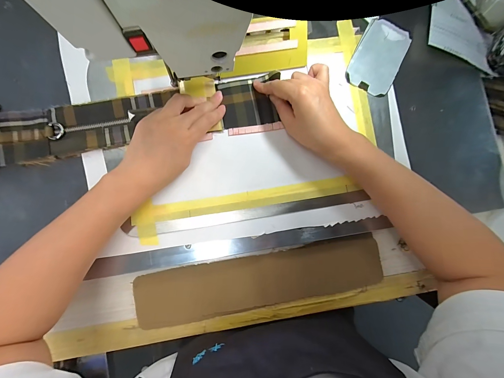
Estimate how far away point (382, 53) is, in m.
0.355
